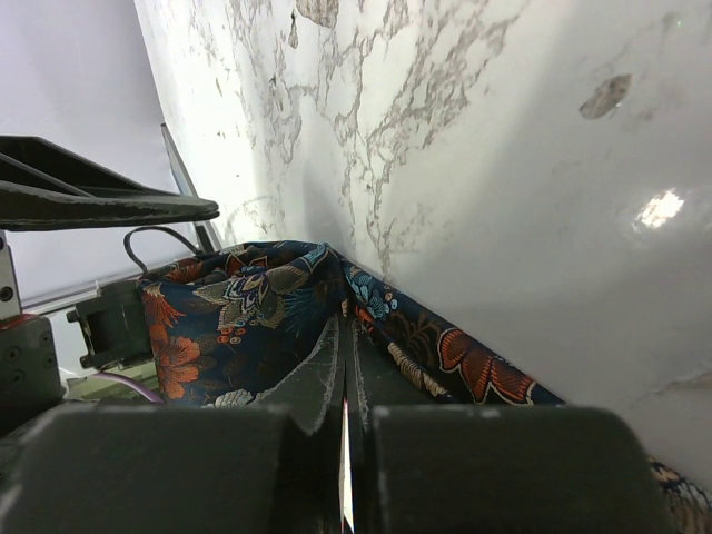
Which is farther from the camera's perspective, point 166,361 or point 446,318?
point 166,361

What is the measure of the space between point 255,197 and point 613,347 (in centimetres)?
21.0

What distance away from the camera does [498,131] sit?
0.237 ft

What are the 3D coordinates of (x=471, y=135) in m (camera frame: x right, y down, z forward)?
(0.021, -0.024, 0.078)

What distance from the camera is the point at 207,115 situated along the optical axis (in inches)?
11.86

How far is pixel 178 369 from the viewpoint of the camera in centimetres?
13.5

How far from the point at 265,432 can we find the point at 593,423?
0.03 meters

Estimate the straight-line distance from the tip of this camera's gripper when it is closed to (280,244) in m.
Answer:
0.04

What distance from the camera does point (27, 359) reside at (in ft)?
0.56

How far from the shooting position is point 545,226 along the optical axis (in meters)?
0.07

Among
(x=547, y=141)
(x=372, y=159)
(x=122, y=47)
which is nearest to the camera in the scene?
(x=547, y=141)

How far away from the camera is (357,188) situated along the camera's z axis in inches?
4.97

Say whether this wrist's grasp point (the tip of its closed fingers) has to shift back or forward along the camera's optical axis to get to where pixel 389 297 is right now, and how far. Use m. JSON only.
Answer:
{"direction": "back", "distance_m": 0.025}

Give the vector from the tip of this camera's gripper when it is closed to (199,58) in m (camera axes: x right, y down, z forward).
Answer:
(-0.093, -0.150, 0.116)

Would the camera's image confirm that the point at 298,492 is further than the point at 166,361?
No

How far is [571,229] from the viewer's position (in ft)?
0.21

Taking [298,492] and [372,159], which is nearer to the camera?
[298,492]

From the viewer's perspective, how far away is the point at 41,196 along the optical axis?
0.12 metres

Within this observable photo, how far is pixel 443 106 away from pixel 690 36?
0.138ft

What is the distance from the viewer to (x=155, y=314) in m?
0.14

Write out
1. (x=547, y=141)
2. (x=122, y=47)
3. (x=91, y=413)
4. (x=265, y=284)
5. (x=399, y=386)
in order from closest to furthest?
(x=91, y=413) < (x=547, y=141) < (x=399, y=386) < (x=265, y=284) < (x=122, y=47)

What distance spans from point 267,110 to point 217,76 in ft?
0.27

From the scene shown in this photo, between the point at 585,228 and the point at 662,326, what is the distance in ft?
0.05

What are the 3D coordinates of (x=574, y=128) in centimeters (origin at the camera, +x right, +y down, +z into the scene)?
(3.1, -1.9, 6.0)

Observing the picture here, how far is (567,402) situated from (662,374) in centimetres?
2.0

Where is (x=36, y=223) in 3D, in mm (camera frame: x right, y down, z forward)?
(-89, -13, 120)

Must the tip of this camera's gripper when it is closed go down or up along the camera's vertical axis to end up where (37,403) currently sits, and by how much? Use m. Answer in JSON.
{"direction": "down", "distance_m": 0.035}
